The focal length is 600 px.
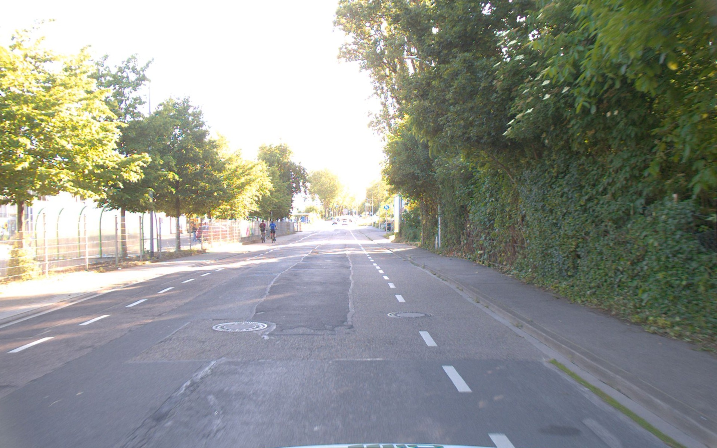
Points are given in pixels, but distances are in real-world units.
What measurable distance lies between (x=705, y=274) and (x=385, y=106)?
1672 inches

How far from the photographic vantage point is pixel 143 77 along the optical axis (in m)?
23.7

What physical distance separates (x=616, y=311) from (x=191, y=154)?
23517mm

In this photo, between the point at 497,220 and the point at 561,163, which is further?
the point at 497,220

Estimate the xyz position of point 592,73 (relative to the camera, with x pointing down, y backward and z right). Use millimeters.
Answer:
(-1922, -8289, 3130)

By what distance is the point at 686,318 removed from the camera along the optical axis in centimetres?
759

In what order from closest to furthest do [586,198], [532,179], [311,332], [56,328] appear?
[311,332]
[56,328]
[586,198]
[532,179]

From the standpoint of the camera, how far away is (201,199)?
29883 mm

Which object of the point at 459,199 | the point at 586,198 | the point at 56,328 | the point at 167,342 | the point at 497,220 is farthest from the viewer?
the point at 459,199

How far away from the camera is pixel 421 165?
2653 centimetres

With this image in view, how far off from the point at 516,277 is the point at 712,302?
22.8 ft

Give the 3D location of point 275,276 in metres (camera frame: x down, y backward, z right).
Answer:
(1.42, -15.98, -2.36)

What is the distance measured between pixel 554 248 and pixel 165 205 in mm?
22955

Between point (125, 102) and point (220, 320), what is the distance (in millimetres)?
17254

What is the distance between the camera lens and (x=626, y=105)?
859 centimetres

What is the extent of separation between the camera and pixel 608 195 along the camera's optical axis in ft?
33.2

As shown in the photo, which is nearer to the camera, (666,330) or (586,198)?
(666,330)

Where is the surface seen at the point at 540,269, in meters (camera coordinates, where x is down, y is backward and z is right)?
(1.04, -13.40, 3.91)

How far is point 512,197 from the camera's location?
15.7 meters

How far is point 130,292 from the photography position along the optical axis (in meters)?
13.6

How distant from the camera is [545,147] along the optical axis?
42.3ft

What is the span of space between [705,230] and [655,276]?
89cm

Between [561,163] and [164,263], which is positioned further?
[164,263]
